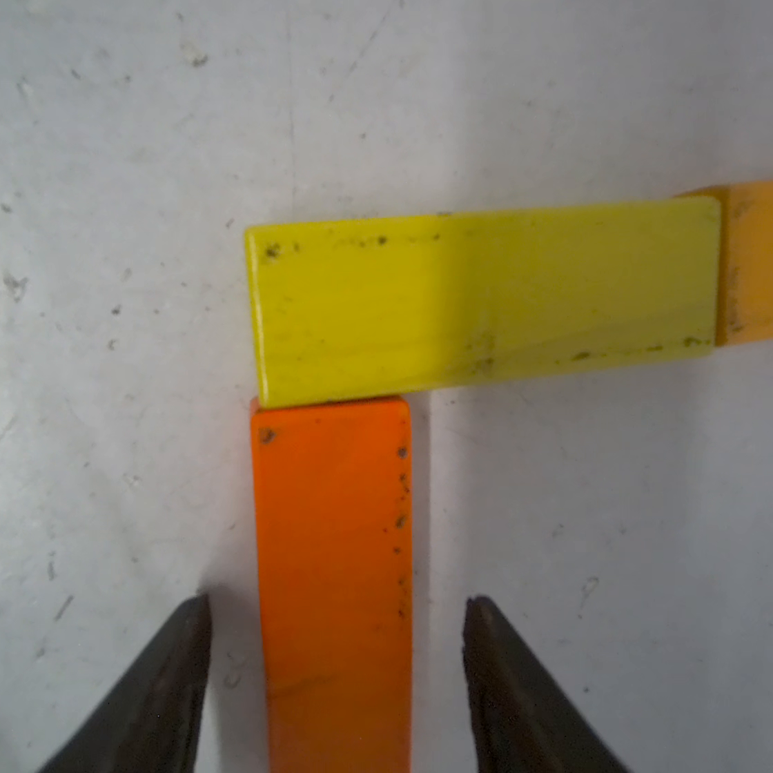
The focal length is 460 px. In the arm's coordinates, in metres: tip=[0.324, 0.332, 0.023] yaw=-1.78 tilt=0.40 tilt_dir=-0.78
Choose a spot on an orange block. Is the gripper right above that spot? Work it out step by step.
Orange block: pixel (334, 555)
Going straight down, the gripper lands at: (340, 624)
Gap right in the picture ≈ -0.003 m
Gap up in the picture ≈ 0.019 m
Picture right, in the arm's axes = (cos(yaw), sin(yaw)) = (cos(-1.78), sin(-1.78)) = (-0.208, -0.978)
Picture up, in the arm's axes = (-sin(yaw), cos(yaw)) = (0.978, -0.208)
Move = gap right * picture right + gap up * picture up = -0.003 * (-0.208, -0.978) + 0.019 * (0.978, -0.208) = (0.019, -0.001) m
New position = tip + move = (0.324, 0.332) + (0.019, -0.001) = (0.343, 0.331) m
Distance to move = sqrt(0.019^2 + (-0.001)^2) = 0.019 m
Lined up (within 0.02 m)? 0.019 < 0.02, so yes
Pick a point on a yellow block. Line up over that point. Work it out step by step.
Yellow block: pixel (481, 304)
Going straight down, the gripper lands at: (340, 624)
Gap right in the picture ≈ 0.022 m
Gap up in the picture ≈ 0.061 m
Picture right, in the arm's axes = (cos(yaw), sin(yaw)) = (cos(-1.78), sin(-1.78)) = (-0.208, -0.978)
Picture up, in the arm's axes = (-sin(yaw), cos(yaw)) = (0.978, -0.208)
Move = gap right * picture right + gap up * picture up = 0.022 * (-0.208, -0.978) + 0.061 * (0.978, -0.208) = (0.055, -0.034) m
New position = tip + move = (0.324, 0.332) + (0.055, -0.034) = (0.379, 0.298) m
Distance to move = sqrt(0.055^2 + (-0.034)^2) = 0.065 m
Lined up before moving (within 0.02 m)? 0.065 >= 0.02, so no
